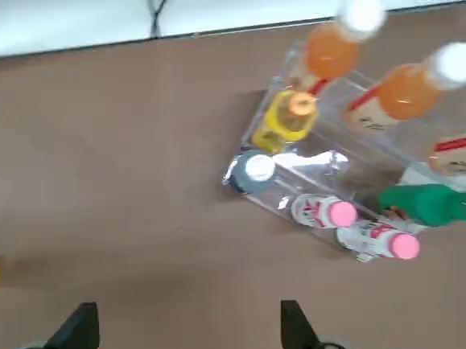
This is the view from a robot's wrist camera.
Input: A curtain drawn sideways across the camera's view hides the green bottle at (432, 204) sooner than the small white-and-red bottle at (316, 211). Was it drawn from the right or left? Format: JSON
Output: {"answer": "right"}
Input: Camera's view: is rightward or leftward the way to push the green bottle at (432, 204) so it ends up touching the small white-and-red bottle at (316, 211)? Format: JSON
Output: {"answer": "leftward"}
